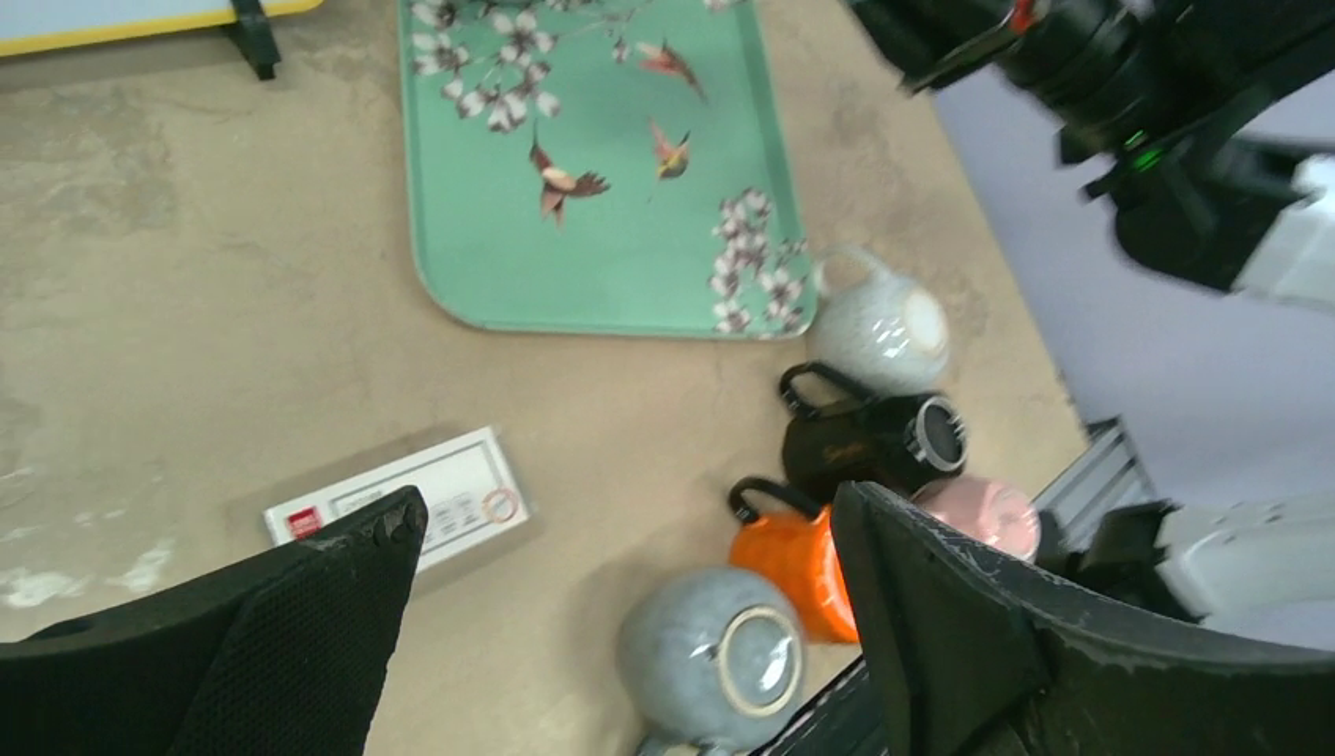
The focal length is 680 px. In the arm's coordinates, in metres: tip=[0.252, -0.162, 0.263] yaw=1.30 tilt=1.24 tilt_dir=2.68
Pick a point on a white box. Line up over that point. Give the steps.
White box: at (457, 471)
Where the gripper would land: (427, 577)
Offset right in the picture ≈ 0.002 m
Offset up in the picture ≈ 0.050 m
Picture right, in the arm's axes = (cos(yaw), sin(yaw)) = (cos(1.30), sin(1.30)) = (0.267, 0.964)
Picture up, in the arm's axes = (-sin(yaw), cos(yaw)) = (-0.964, 0.267)
Move = offset right × picture right + offset up × picture up = 0.002 × (0.267, 0.964) + 0.050 × (-0.964, 0.267) = (-0.048, 0.015) m
Goal = tip + move = (0.252, -0.162) + (-0.048, 0.015) = (0.204, -0.147) m
Length of the move = √((-0.048)² + 0.015²) = 0.050 m
Lined up before the move (within 0.02 m)? 0.050 ≥ 0.02, so no
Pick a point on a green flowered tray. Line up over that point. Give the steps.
Green flowered tray: at (610, 224)
Where the gripper would land: (427, 577)
Offset right in the picture ≈ 0.091 m
Offset up in the picture ≈ 0.242 m
Picture right, in the arm's axes = (cos(yaw), sin(yaw)) = (cos(1.30), sin(1.30)) = (0.267, 0.964)
Picture up, in the arm's axes = (-sin(yaw), cos(yaw)) = (-0.964, 0.267)
Move = offset right × picture right + offset up × picture up = 0.091 × (0.267, 0.964) + 0.242 × (-0.964, 0.267) = (-0.209, 0.152) m
Goal = tip + move = (0.252, -0.162) + (-0.209, 0.152) = (0.043, -0.010) m
Length of the move = √((-0.209)² + 0.152²) = 0.258 m
Lined up before the move (within 0.02 m)? 0.258 ≥ 0.02, so no
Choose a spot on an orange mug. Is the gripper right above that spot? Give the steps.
Orange mug: at (786, 542)
Where the gripper would land: (427, 577)
Offset right in the picture ≈ 0.199 m
Offset up in the picture ≈ 0.026 m
Picture right, in the arm's axes = (cos(yaw), sin(yaw)) = (cos(1.30), sin(1.30)) = (0.267, 0.964)
Picture up, in the arm's axes = (-sin(yaw), cos(yaw)) = (-0.964, 0.267)
Move = offset right × picture right + offset up × picture up = 0.199 × (0.267, 0.964) + 0.026 × (-0.964, 0.267) = (0.028, 0.199) m
Goal = tip + move = (0.252, -0.162) + (0.028, 0.199) = (0.280, 0.037) m
Length of the move = √(0.028² + 0.199²) = 0.201 m
Lined up (within 0.02 m)? 0.201 ≥ 0.02, so no
